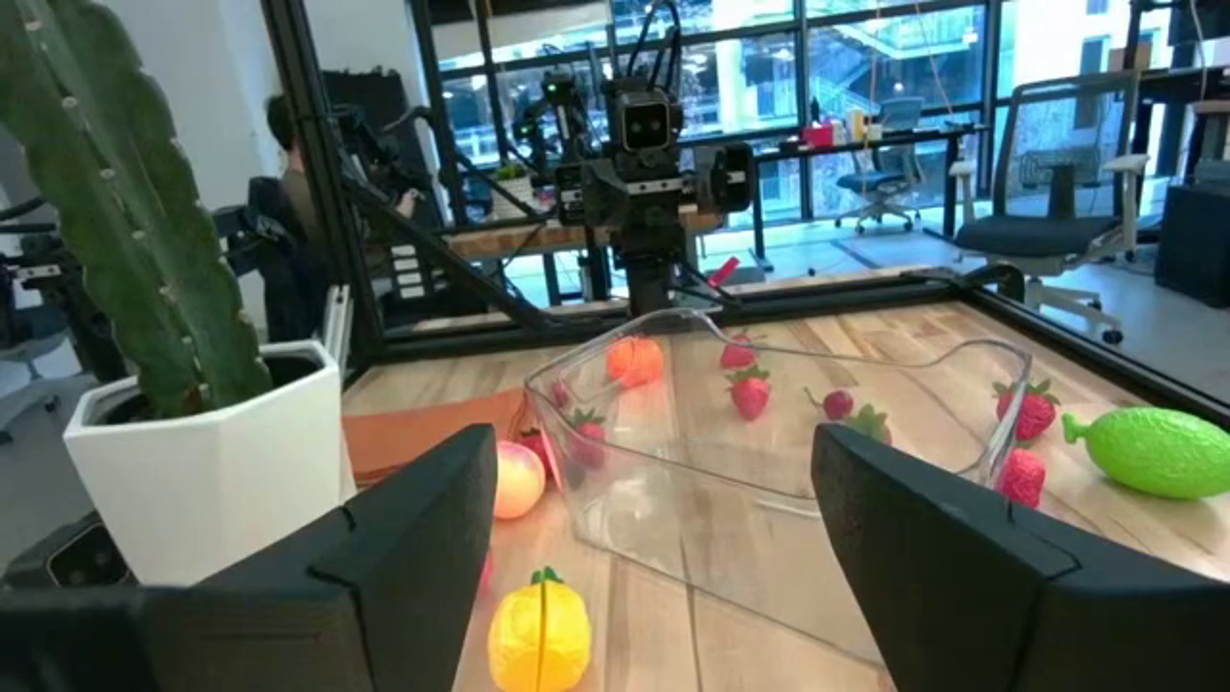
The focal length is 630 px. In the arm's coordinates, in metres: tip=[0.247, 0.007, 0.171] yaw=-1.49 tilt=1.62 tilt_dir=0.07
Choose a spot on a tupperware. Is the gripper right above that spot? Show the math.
Tupperware: pixel (788, 433)
Spot straight below the gripper: below the image
Offset right in the image ≈ 0.101 m
Offset up in the image ≈ 0.324 m
Image right, in the arm's axes = (cos(yaw), sin(yaw)) = (cos(-1.49), sin(-1.49)) = (0.081, -0.997)
Image up, in the arm's axes = (-sin(yaw), cos(yaw)) = (0.997, 0.081)
Move = offset right × image right + offset up × image up = 0.101 × (0.081, -0.997) + 0.324 × (0.997, 0.081) = (0.331, -0.074) m
New position = tip + move = (0.247, 0.007) + (0.331, -0.074) = (0.578, -0.067) m
Length of the move = √(0.331² + (-0.074)²) = 0.339 m
Lined up (within 0.02 m)? 0.339 ≥ 0.02, so no
